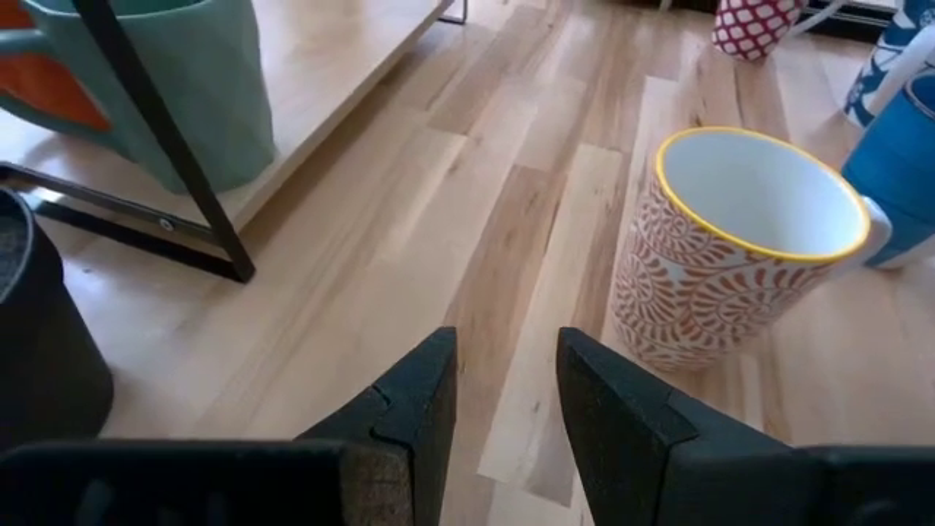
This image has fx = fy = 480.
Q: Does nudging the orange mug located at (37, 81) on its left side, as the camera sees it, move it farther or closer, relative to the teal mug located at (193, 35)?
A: Closer.
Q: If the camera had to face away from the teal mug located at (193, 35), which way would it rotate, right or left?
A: Right.
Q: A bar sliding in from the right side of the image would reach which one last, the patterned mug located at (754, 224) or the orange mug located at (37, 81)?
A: The orange mug.
